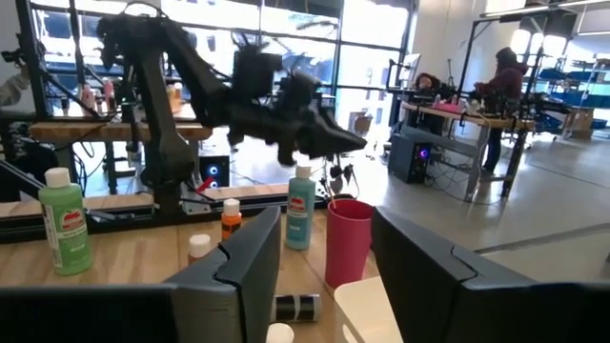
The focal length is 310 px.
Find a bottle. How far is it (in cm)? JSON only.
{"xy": [60, 195], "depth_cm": 43.4}
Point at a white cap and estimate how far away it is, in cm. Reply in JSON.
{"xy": [58, 174], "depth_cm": 43.6}
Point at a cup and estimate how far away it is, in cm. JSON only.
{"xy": [339, 232], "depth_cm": 45.8}
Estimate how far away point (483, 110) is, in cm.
312.3
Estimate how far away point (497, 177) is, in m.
3.139
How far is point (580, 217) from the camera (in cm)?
289.3
